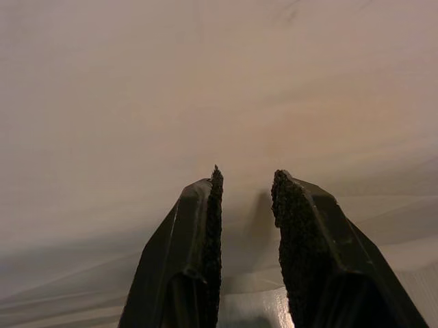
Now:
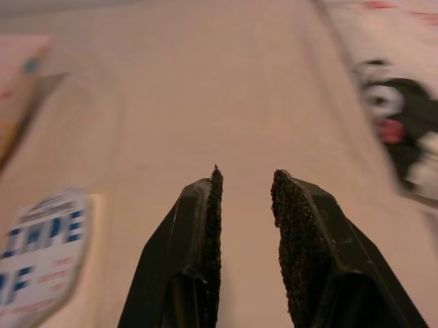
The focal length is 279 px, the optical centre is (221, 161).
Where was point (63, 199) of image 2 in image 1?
out of view
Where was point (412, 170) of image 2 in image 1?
out of view
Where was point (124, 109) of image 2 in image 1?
out of view
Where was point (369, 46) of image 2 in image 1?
out of view
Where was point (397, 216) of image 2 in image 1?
out of view
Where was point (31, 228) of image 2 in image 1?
out of view
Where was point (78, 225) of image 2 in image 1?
out of view
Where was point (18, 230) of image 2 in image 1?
out of view
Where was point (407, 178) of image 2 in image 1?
out of view
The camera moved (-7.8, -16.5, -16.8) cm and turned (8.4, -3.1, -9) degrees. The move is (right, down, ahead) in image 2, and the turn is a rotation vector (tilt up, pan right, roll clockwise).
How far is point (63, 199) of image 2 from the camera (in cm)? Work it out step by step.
Match in image 1: out of view, so can't triangulate
Depth by eye ≈ 38.0 cm
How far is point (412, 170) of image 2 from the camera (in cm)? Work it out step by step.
Match in image 1: out of view, so can't triangulate
Depth by eye ≈ 36.2 cm
